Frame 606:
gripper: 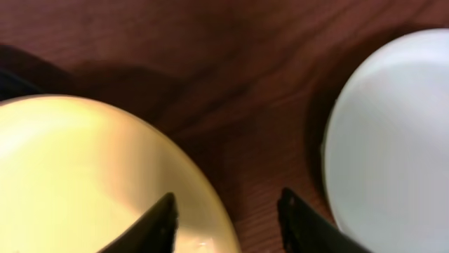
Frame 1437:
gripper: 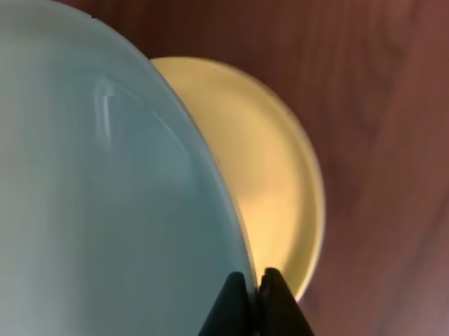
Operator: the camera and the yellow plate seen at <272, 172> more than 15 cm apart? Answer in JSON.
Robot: {"estimate": true}
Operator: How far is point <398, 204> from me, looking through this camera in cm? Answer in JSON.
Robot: {"estimate_cm": 22}
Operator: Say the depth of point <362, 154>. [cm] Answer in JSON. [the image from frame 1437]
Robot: {"estimate_cm": 23}
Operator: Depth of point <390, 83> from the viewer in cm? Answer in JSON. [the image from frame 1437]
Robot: {"estimate_cm": 23}
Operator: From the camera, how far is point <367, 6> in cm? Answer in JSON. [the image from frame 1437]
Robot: {"estimate_cm": 24}
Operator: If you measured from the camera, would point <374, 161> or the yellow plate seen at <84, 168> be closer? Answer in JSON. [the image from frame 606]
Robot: {"estimate": "yellow plate seen at <84, 168>"}
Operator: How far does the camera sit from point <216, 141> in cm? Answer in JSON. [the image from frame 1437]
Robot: {"estimate_cm": 25}
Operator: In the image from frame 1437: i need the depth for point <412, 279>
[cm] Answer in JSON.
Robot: {"estimate_cm": 22}
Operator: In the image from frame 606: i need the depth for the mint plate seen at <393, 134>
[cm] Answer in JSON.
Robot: {"estimate_cm": 17}
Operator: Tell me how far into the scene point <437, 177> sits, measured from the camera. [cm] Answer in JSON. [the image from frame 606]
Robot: {"estimate_cm": 17}
